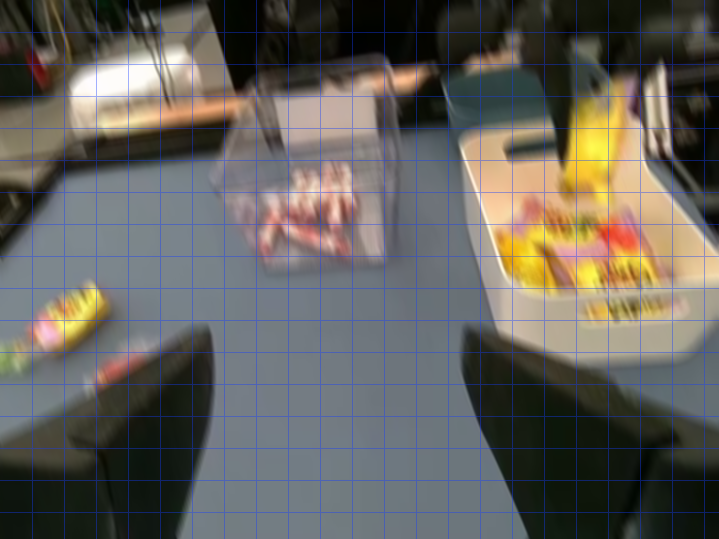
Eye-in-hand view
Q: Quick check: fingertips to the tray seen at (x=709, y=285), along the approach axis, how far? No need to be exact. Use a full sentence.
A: The remaining forward travel before the fingers are even with the tray seen at (x=709, y=285) is 15 cm.
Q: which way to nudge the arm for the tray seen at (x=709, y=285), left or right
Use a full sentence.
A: Relative to the gripper, the tray seen at (x=709, y=285) is on the right.
